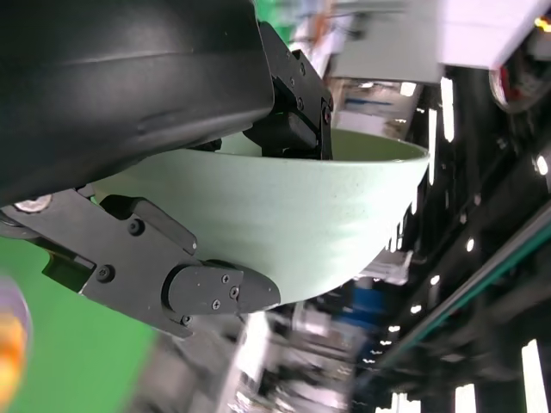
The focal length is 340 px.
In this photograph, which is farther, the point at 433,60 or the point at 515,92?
the point at 515,92

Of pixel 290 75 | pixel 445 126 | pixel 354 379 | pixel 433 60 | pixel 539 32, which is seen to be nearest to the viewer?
pixel 290 75

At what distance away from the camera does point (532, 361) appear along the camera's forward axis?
10.909 feet

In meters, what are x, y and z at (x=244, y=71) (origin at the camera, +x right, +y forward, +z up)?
(-0.010, 0.089, 0.036)

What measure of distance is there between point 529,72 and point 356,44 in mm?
3678

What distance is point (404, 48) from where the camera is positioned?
44.99 inches

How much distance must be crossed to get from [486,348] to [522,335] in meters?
0.64

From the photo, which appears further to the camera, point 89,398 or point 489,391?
point 489,391

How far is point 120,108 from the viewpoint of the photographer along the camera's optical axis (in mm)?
65

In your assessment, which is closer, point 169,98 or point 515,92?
point 169,98

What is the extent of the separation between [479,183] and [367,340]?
3339 mm

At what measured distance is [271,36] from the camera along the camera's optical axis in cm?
11.5

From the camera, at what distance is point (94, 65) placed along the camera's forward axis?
62mm

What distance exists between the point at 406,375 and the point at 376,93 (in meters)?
4.98

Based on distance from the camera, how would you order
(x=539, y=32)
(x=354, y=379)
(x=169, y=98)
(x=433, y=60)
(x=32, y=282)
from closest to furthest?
(x=169, y=98), (x=32, y=282), (x=433, y=60), (x=539, y=32), (x=354, y=379)

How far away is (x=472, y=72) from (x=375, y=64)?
4491mm

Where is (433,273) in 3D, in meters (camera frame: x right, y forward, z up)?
(2.456, 5.416, -1.070)

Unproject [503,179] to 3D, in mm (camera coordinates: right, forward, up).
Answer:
(2700, 4061, 334)

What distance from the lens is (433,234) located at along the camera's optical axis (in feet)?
18.25

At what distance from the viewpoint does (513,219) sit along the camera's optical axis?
382.8 centimetres

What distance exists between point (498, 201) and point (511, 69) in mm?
1596

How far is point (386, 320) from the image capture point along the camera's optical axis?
6.08 metres

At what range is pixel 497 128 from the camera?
426.0cm
